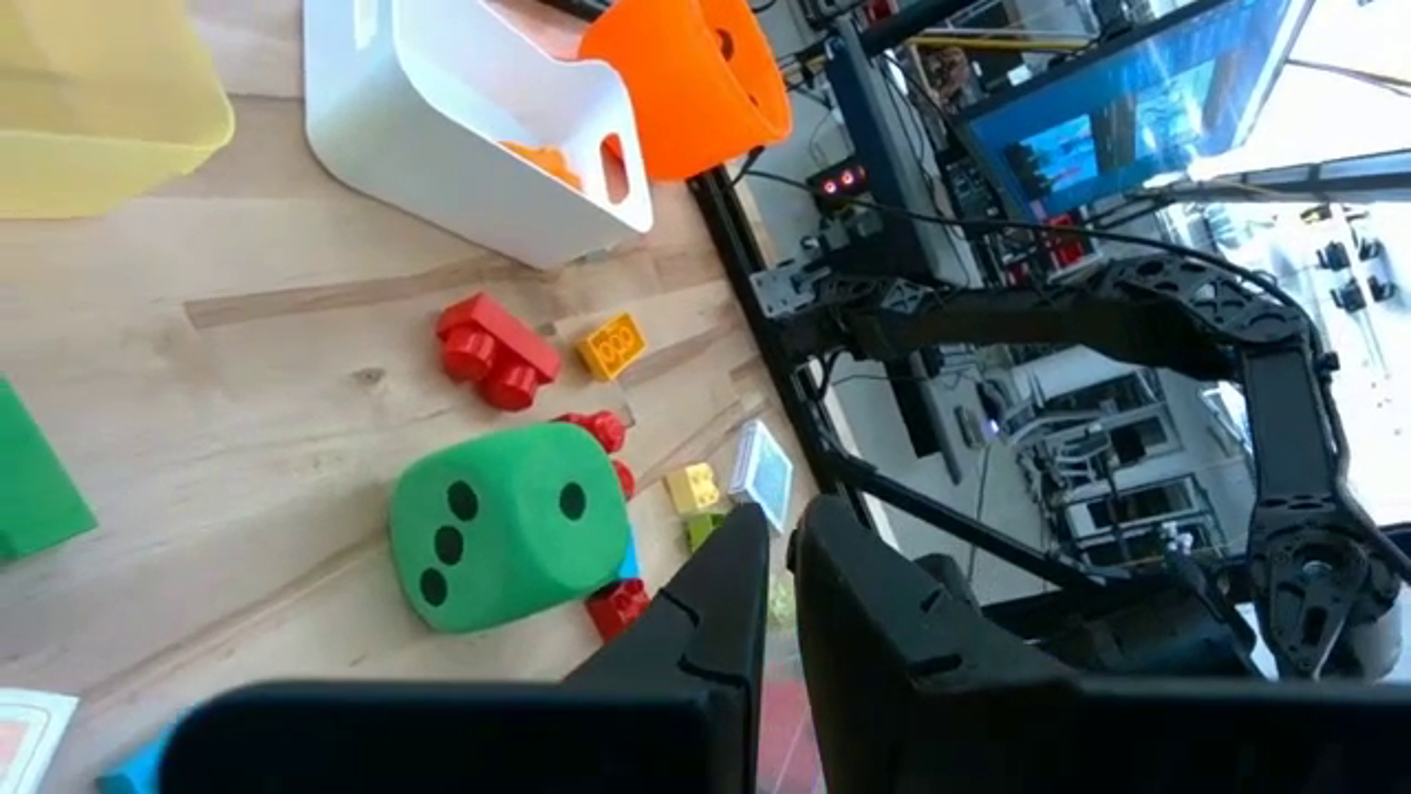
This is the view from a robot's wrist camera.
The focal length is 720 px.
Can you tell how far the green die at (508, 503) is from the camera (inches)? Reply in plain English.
The estimated depth of the green die at (508, 503) from the camera is 11.4 in.
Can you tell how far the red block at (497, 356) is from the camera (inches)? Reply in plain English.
The estimated depth of the red block at (497, 356) from the camera is 15.3 in.
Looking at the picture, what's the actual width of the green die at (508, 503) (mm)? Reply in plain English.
The true width of the green die at (508, 503) is 74 mm.
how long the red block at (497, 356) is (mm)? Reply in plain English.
The real-world length of the red block at (497, 356) comes to approximately 64 mm.
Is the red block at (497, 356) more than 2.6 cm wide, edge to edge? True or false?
True.
